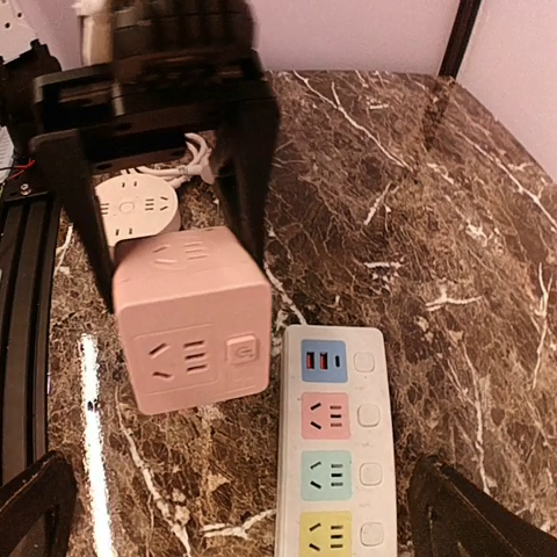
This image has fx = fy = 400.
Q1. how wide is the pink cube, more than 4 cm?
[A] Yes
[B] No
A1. [A] Yes

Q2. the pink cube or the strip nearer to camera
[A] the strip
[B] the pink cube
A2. [B] the pink cube

